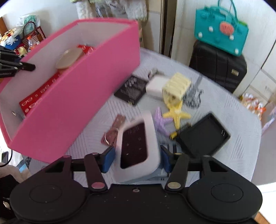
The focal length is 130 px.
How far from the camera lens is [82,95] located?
185mm

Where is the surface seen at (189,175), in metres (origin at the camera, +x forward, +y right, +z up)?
(0.172, 0.080, -0.086)

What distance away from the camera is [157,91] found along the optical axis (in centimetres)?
22.6

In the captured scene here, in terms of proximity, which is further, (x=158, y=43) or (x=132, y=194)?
(x=158, y=43)

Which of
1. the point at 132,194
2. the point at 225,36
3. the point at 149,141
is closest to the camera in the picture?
the point at 132,194

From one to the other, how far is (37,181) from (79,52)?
318mm

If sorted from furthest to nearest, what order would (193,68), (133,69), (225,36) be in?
(193,68)
(225,36)
(133,69)

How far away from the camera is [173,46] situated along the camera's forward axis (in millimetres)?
914

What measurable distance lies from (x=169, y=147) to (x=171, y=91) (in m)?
0.09

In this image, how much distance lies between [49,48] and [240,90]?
122.9 centimetres

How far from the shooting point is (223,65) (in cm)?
55.9

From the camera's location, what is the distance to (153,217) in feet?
0.13

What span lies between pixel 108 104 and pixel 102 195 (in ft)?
0.68

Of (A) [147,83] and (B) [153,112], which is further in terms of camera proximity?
(A) [147,83]

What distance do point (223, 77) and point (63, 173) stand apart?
85.1 cm

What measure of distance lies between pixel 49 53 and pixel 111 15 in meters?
1.25

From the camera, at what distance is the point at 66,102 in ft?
0.53

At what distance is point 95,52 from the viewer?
0.521 ft

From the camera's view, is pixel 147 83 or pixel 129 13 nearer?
pixel 147 83

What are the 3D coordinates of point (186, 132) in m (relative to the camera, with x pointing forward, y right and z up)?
(0.196, 0.080, -0.020)

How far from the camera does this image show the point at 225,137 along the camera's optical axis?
0.19 metres

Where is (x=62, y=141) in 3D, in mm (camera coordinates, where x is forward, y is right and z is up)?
(184, -123, -36)

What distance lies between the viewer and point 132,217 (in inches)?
1.52
